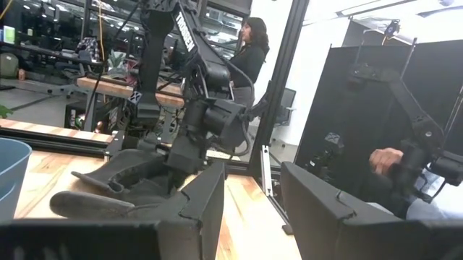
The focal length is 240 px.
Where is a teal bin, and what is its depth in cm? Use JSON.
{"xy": [15, 150], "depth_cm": 32.6}
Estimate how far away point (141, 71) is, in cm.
55.9
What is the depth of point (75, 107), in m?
2.274
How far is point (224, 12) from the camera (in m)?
4.194
